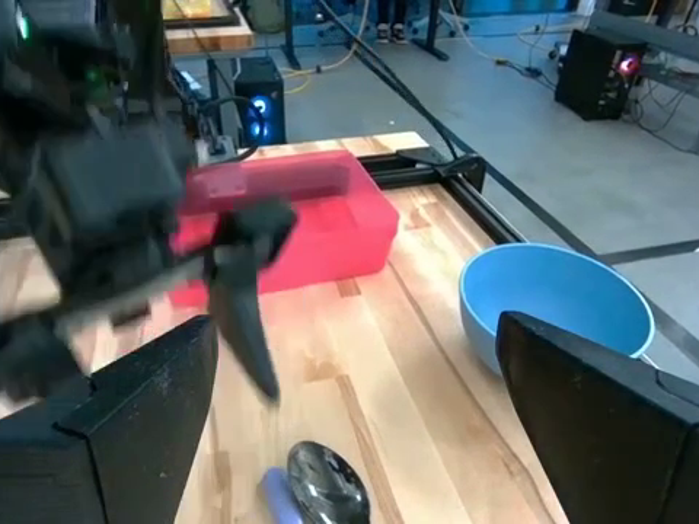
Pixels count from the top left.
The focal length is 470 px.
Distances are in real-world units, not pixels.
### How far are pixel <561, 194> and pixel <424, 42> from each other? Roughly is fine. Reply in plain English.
roughly 3.0 m

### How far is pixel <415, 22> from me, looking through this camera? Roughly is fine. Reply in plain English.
4.7 m.

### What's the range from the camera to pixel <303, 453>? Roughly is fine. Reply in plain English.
Somewhere near 0.3 m.

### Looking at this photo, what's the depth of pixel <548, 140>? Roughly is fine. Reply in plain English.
Maybe 3.0 m.

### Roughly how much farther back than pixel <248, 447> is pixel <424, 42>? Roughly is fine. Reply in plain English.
By about 4.4 m.

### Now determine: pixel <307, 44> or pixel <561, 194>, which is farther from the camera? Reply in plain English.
pixel <307, 44>

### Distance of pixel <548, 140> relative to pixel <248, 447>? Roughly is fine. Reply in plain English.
The distance is about 3.0 m.

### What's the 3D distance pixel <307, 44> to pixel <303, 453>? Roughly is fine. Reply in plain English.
Around 4.9 m.

